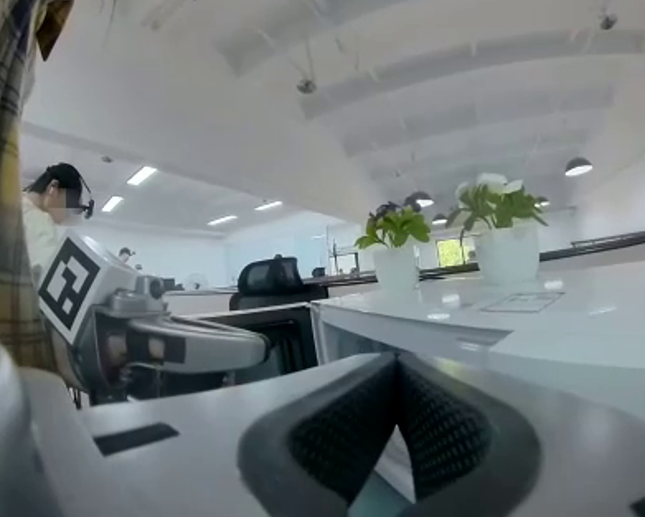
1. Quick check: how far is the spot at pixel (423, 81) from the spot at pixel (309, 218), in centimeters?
364 cm
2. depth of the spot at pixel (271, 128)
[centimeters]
350 cm
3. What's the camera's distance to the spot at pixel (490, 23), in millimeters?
1688 mm
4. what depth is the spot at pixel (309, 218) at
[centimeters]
564 cm
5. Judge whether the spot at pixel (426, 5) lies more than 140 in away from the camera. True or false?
false
